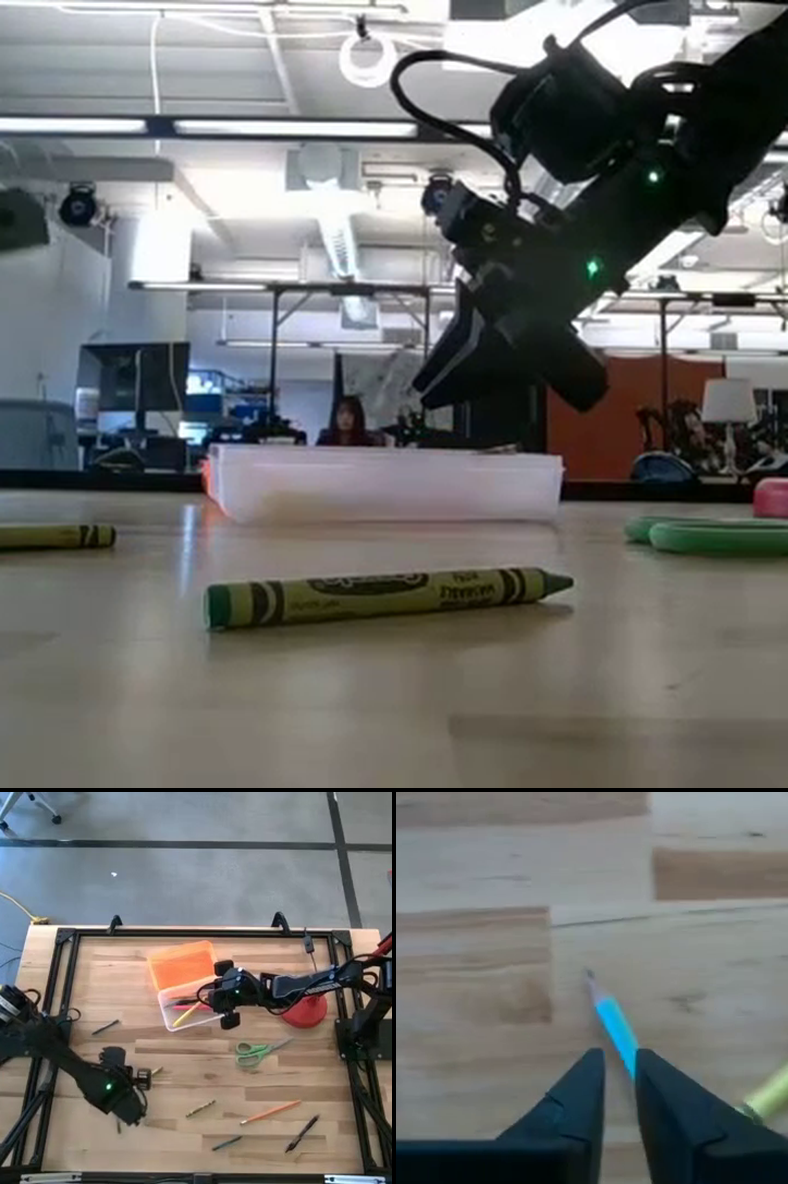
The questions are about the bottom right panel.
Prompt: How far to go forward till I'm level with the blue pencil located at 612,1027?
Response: 2.7 centimeters

